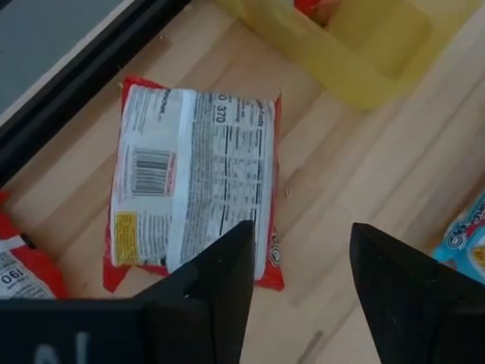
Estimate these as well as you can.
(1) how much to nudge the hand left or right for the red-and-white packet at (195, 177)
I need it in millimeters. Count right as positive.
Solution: -60
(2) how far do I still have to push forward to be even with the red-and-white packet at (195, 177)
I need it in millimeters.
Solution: 97
